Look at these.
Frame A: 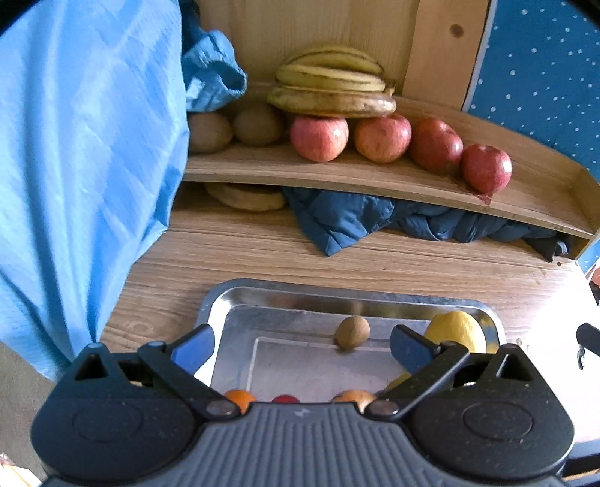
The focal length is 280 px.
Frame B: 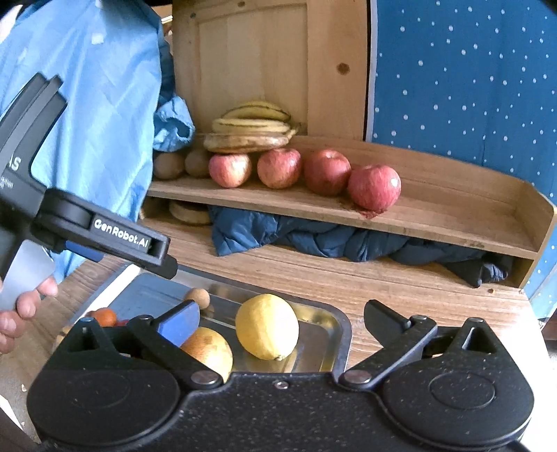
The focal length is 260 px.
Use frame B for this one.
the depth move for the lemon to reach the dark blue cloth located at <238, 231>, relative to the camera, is farther
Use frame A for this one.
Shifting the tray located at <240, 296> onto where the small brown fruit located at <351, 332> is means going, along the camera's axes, 10 cm to the right, 3 cm down and 2 cm back.
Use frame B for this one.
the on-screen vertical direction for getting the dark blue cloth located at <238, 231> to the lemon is down
